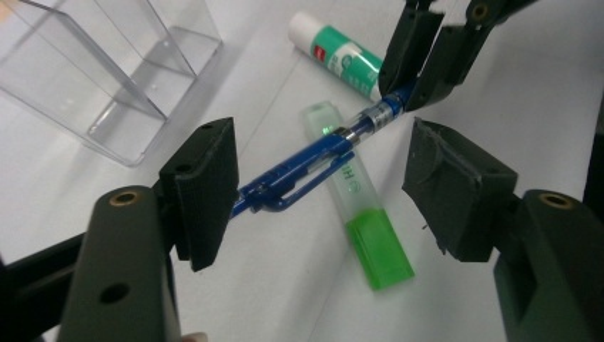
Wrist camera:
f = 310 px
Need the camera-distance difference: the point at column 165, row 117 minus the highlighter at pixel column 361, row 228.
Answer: 5.8 centimeters
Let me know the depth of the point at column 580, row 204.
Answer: 7.1 centimeters
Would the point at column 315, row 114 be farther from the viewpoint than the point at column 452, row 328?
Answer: yep
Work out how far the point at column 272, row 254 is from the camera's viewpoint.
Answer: 18.5 centimeters
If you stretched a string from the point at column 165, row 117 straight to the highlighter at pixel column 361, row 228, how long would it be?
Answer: 16.2 centimeters
